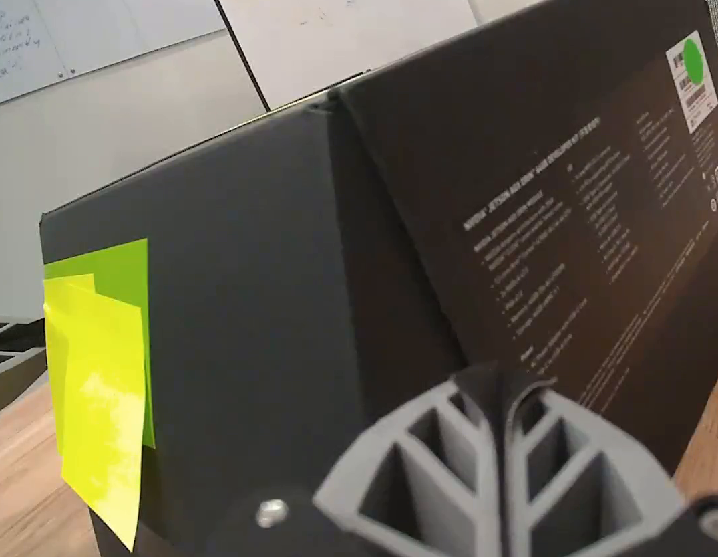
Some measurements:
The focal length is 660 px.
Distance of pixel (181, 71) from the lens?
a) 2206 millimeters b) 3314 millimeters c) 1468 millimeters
a

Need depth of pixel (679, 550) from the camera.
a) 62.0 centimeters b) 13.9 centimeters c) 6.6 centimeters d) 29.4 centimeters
c

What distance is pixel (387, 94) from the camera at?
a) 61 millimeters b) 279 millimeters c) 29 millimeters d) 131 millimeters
d

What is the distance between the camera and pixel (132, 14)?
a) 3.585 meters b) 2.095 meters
b

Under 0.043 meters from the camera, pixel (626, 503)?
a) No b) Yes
a

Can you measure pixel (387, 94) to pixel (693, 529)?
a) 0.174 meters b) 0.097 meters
b

